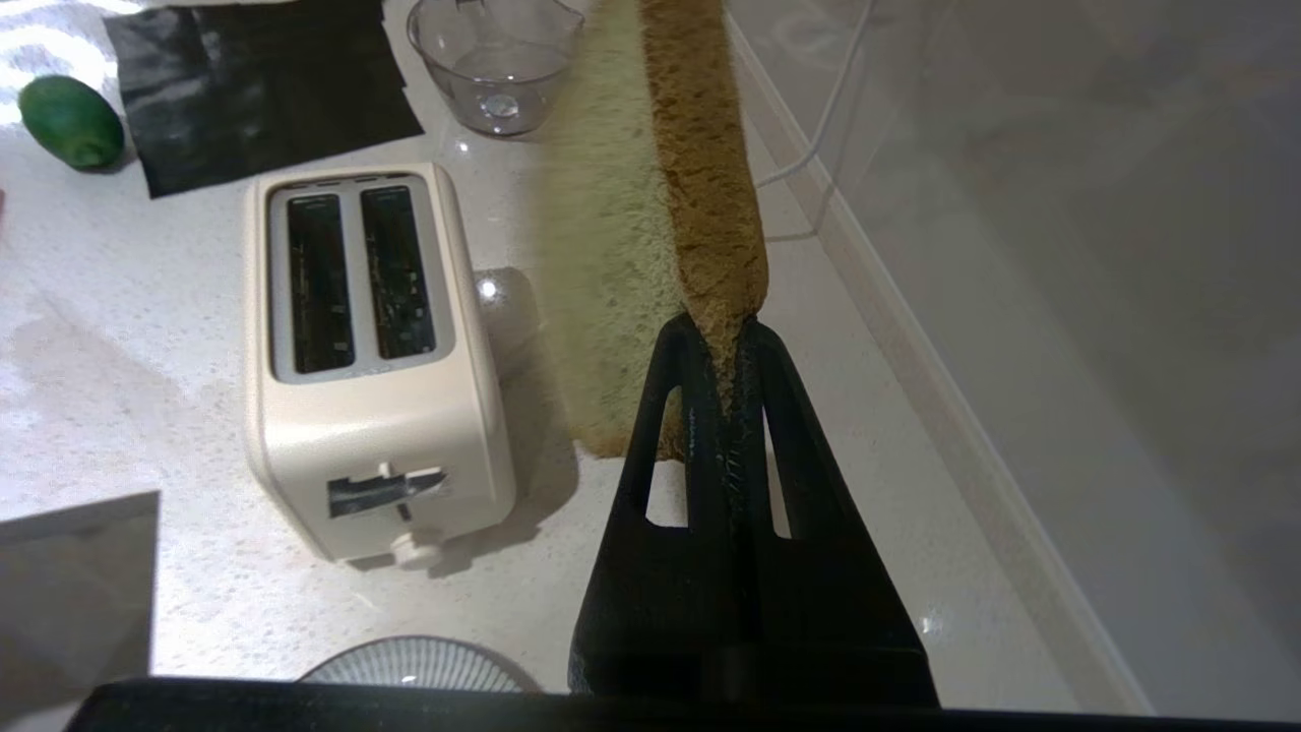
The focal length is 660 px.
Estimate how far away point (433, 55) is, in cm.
67.1
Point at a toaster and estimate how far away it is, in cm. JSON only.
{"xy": [377, 448], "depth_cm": 33.6}
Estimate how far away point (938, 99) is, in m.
0.53
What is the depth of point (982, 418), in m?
0.53
